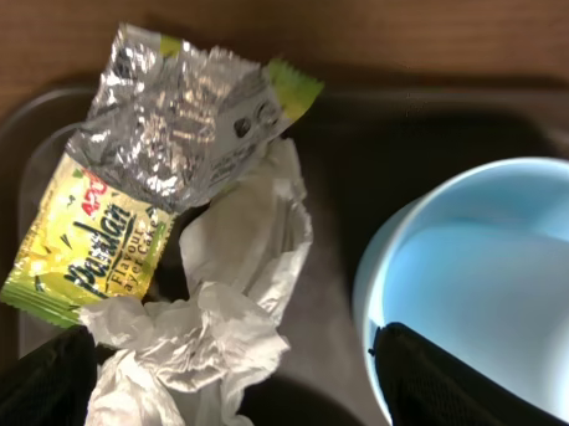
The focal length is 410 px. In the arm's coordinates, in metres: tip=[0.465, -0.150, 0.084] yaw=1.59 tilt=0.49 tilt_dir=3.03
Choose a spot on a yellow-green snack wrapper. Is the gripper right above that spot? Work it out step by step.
Yellow-green snack wrapper: at (87, 258)
Where the gripper would land: (220, 302)
Gap right in the picture ~ -0.056 m
Gap up in the picture ~ 0.011 m
Picture right, in the arm's axes = (cos(yaw), sin(yaw)) = (cos(1.59), sin(1.59)) = (-0.019, 1.000)
Picture up, in the arm's axes = (-sin(yaw), cos(yaw)) = (-1.000, -0.019)
Move = gap right * picture right + gap up * picture up = -0.056 * (-0.019, 1.000) + 0.011 * (-1.000, -0.019) = (-0.010, -0.056) m
New position = tip + move = (0.465, -0.150) + (-0.010, -0.056) = (0.455, -0.206) m
Length of the move = sqrt((-0.010)**2 + (-0.056)**2) = 0.057 m
Lined up (within 0.02 m)? 0.057 >= 0.02, so no
